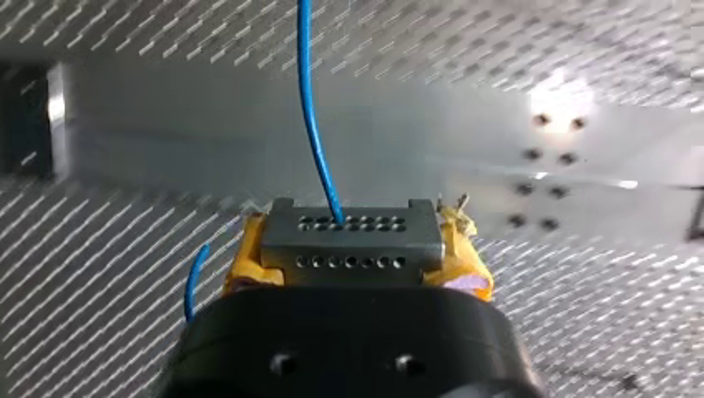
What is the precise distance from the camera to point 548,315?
1.574ft

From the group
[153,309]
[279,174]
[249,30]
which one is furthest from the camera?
[153,309]

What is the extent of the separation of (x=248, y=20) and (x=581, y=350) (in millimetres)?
435

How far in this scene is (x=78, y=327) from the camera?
19.44 inches

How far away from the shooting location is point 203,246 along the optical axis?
45.9cm

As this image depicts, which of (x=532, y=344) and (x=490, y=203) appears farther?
(x=532, y=344)

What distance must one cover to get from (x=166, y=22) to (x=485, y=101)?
27.1 centimetres

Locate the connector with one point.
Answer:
[349, 241]

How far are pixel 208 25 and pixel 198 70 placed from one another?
0.122 ft

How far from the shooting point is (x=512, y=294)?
0.47 meters

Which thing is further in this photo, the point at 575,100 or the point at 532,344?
the point at 532,344

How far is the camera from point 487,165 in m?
0.44

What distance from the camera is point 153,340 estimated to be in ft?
1.63

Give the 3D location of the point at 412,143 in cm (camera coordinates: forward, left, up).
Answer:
(43.2, -5.4, 5.3)

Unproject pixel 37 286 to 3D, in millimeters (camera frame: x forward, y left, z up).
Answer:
(481, 302, -79)

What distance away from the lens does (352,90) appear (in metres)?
0.42

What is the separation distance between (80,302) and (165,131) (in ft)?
0.64

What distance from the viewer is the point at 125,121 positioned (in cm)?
43.2
